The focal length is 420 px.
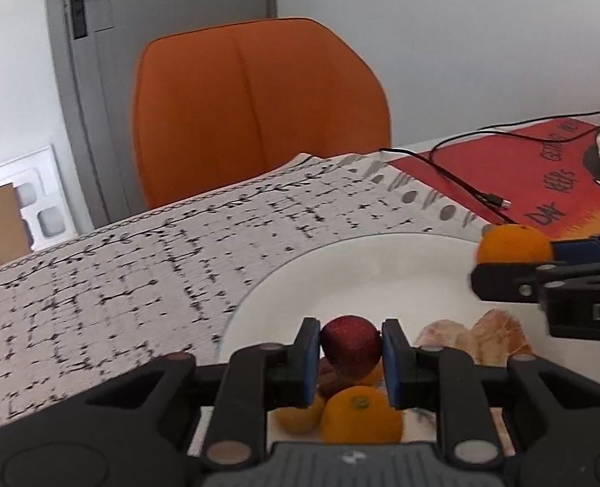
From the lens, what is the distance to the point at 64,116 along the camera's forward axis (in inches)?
50.85

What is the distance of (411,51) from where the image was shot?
0.99m

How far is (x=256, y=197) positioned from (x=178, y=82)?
12.14 inches

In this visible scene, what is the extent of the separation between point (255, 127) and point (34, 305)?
0.51 m

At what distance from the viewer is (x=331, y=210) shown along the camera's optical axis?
375 millimetres

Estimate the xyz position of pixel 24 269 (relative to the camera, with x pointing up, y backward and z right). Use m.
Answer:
(-0.026, -0.336, -0.260)

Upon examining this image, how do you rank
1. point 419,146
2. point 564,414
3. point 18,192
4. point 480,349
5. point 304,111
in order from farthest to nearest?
point 18,192 → point 304,111 → point 419,146 → point 480,349 → point 564,414

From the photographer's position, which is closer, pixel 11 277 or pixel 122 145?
pixel 11 277

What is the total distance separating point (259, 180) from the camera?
1.467 ft

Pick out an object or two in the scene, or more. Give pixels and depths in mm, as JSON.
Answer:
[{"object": "small red fruit", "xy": [350, 344], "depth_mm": 129}, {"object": "tablecloth", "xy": [92, 282], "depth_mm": 313}]

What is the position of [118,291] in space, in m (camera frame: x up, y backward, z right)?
(-0.037, -0.303, -0.140)

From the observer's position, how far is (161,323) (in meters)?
0.27

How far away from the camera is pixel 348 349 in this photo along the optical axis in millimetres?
129

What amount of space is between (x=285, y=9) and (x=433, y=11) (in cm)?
76.2

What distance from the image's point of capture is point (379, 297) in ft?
0.87

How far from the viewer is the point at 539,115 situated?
2.399 ft

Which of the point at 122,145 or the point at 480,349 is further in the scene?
the point at 122,145

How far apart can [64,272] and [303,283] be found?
22.2cm
